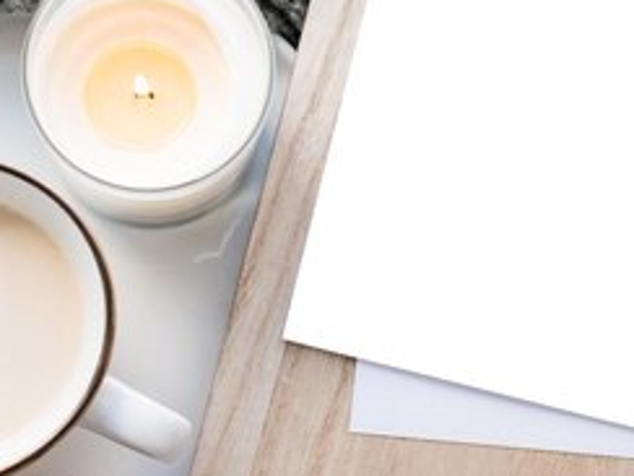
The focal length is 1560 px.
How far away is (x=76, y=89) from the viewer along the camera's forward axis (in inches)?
25.2

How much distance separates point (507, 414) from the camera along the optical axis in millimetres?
673

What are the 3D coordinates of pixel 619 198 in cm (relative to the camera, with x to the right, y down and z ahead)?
(13, -2, 68)

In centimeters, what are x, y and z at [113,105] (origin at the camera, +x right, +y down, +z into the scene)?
(-8, -5, 64)

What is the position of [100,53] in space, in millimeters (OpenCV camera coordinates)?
(-90, -77, 645)

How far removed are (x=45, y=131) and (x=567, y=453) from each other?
26 centimetres

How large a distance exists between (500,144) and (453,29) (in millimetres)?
54

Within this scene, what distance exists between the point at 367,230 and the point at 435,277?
0.04 meters

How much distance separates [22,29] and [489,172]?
21cm

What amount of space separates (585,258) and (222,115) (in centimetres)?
17

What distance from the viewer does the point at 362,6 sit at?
26.6 inches

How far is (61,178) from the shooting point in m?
0.67

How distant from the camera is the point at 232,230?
680 mm

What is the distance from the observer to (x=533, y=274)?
0.68 metres

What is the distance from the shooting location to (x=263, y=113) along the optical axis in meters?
0.62

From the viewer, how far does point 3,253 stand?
62 cm

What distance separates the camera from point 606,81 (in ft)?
2.24

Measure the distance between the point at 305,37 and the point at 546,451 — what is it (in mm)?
205
